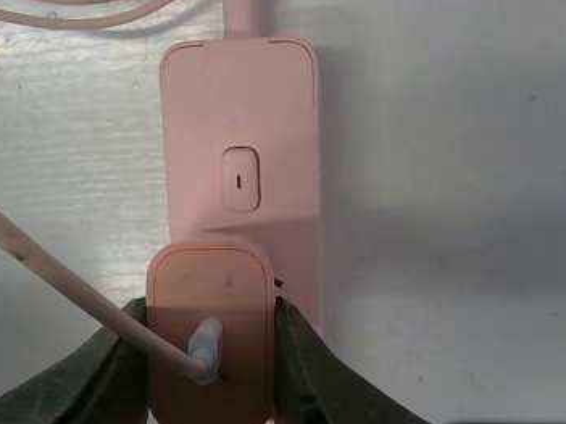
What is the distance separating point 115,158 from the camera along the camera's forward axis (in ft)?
0.68

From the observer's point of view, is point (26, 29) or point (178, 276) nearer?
point (178, 276)

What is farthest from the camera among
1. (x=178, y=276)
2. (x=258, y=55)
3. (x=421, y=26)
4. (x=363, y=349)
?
(x=363, y=349)

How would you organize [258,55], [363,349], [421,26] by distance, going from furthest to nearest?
[363,349] → [421,26] → [258,55]

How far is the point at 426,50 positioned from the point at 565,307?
9.1cm

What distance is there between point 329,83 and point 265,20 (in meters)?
0.03

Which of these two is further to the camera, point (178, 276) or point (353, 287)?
point (353, 287)

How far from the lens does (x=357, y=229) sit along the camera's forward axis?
0.673ft

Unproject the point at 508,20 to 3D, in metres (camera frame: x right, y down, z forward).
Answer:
(0.065, -0.055, 0.189)

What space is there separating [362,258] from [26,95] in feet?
0.40

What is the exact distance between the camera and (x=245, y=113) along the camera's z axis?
173 millimetres

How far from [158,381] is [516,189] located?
142 millimetres

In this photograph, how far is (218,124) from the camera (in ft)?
0.57

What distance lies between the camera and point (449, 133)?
0.20 meters

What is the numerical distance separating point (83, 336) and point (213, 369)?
0.14 meters

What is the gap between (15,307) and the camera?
0.22 meters

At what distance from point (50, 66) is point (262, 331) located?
123 mm

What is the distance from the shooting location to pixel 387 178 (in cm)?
20.1

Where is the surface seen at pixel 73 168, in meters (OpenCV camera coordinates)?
(-0.070, -0.015, 0.208)

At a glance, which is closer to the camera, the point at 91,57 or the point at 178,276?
the point at 178,276

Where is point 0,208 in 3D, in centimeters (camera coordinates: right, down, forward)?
(-9.8, -0.1, 21.3)

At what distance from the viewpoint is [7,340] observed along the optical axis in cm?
22.4

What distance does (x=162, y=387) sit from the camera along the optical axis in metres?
0.09
